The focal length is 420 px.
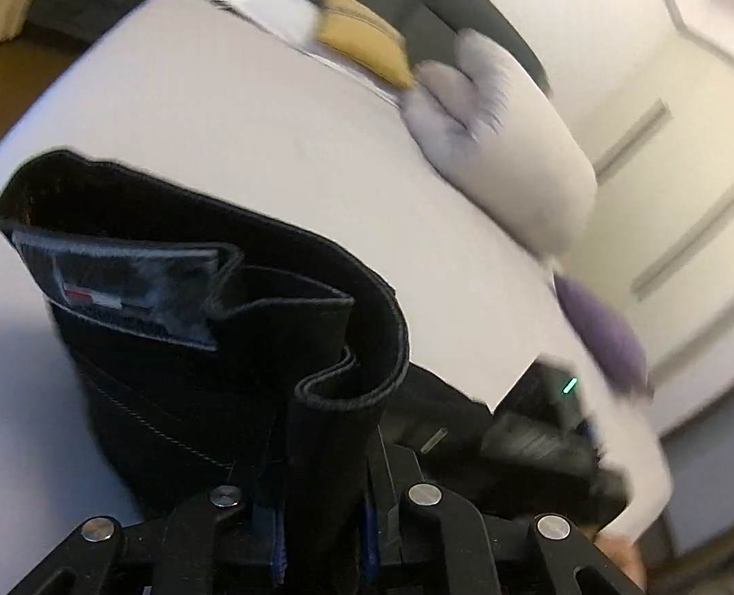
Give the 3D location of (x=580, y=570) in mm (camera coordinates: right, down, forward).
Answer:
(39, 47, 57)

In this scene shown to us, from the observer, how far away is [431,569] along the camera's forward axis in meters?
0.064

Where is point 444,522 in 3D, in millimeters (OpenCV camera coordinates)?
(15, 41, 70)

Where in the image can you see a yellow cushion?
[362, 37]

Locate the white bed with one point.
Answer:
(201,91)

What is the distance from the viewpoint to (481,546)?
63mm

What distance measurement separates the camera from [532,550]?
0.065m

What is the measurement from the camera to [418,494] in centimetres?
8.0

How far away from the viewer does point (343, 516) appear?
8.0cm

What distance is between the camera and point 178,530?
6.2 cm

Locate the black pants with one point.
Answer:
(228,371)

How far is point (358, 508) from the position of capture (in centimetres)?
8.2

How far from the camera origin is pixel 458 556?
61mm
